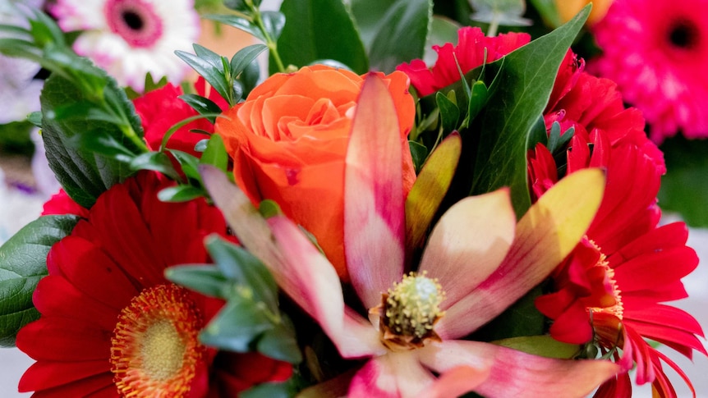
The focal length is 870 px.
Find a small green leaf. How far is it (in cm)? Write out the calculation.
Position in the image: (430, 189)
Endpoints: (406, 246), (454, 133)
Size in the image = √((454 - 406)² + (246 - 133)²) = 123 px
True size ≈ 3.4 cm
Depth = focal length × true size / size in the image = 870 × 3.4 / 123 = 24.0 cm
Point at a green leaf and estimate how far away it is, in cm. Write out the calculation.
Position in the image: (518, 111)
Endpoints: (489, 191), (586, 7)
Size in the image = √((586 - 489)² + (191 - 7)²) = 208 px
True size ≈ 5.9 cm
Depth = focal length × true size / size in the image = 870 × 5.9 / 208 = 24.7 cm
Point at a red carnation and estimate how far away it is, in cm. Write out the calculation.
Position in the image: (460, 57)
Endpoints: (411, 79), (524, 33)
Size in the image = √((524 - 411)² + (79 - 33)²) = 122 px
True size ≈ 4.0 cm
Depth = focal length × true size / size in the image = 870 × 4.0 / 122 = 28.5 cm
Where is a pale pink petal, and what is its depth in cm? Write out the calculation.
Position in the image: (374, 194)
Endpoints: (372, 306), (375, 75)
Size in the image = √((375 - 372)² + (306 - 75)²) = 231 px
True size ≈ 6.1 cm
Depth = focal length × true size / size in the image = 870 × 6.1 / 231 = 23.0 cm
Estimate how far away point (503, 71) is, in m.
0.26
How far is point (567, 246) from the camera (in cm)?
22.1
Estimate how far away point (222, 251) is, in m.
0.19
